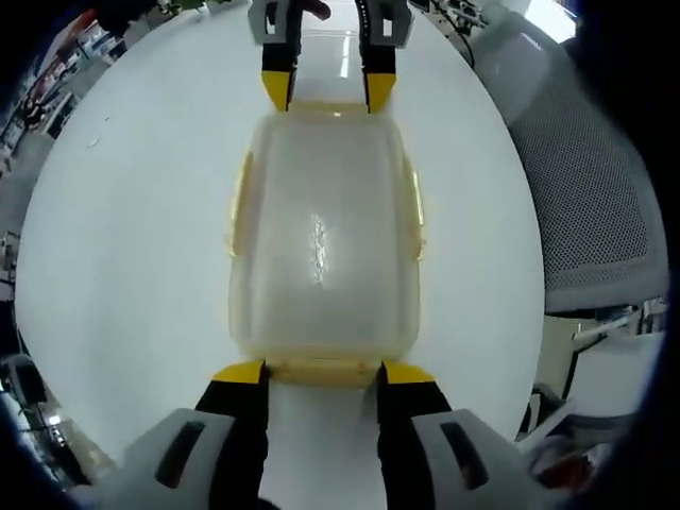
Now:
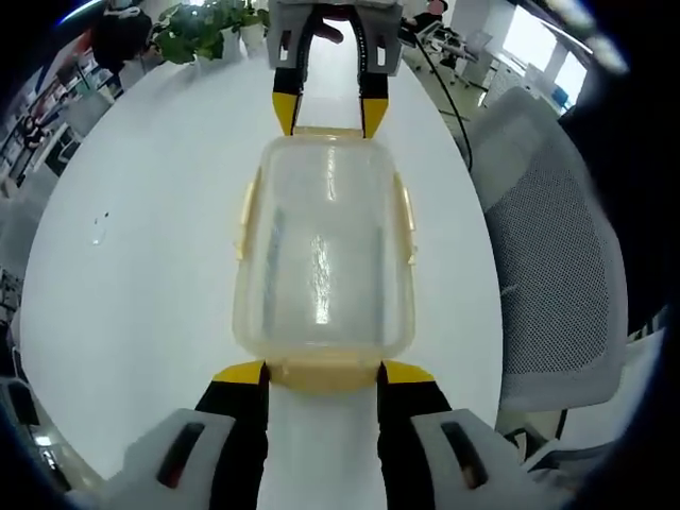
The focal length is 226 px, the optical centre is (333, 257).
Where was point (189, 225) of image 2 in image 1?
[189, 91]
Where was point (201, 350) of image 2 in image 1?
[171, 184]
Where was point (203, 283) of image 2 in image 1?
[192, 124]
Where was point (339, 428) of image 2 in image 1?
[334, 278]
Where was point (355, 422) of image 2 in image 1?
[359, 269]
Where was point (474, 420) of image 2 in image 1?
on the gripper
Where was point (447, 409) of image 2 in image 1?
on the gripper
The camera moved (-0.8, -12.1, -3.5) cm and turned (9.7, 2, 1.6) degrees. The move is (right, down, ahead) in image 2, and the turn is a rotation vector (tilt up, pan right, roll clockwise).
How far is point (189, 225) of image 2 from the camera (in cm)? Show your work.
Same point in image 1: (189, 91)
Lens distortion: too large to triangulate
Depth by eye ≈ 22.5 cm
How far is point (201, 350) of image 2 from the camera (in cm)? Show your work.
Same point in image 1: (171, 184)
Lens distortion: too large to triangulate
Depth by eye ≈ 17.9 cm
